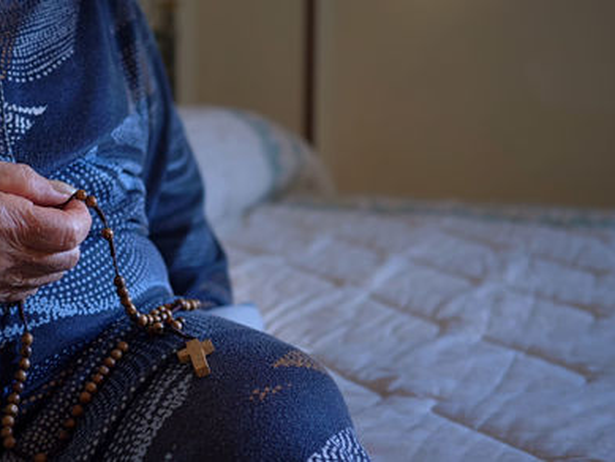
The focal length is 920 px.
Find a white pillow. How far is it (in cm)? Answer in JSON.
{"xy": [247, 159], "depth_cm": 185.8}
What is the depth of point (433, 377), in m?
0.94
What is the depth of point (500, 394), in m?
0.90
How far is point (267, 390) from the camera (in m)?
0.65
